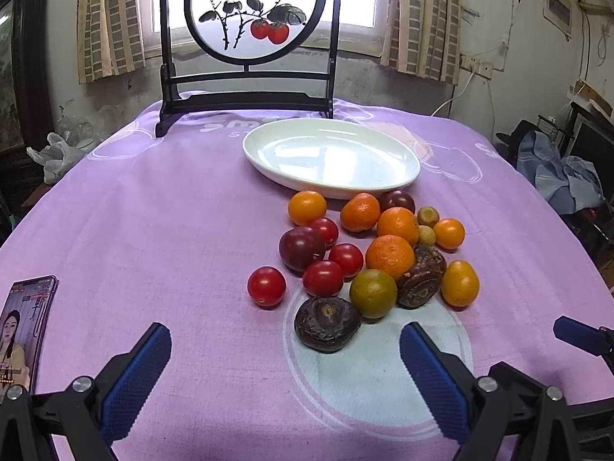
If you were aiming the camera, would you swing it right or left to put the purple cloth near (153, 221) dead centre?
Answer:
left
Turning the image 90 degrees counterclockwise, in which half would the purple cloth near (153, 221) land, top or bottom?
Answer:
bottom
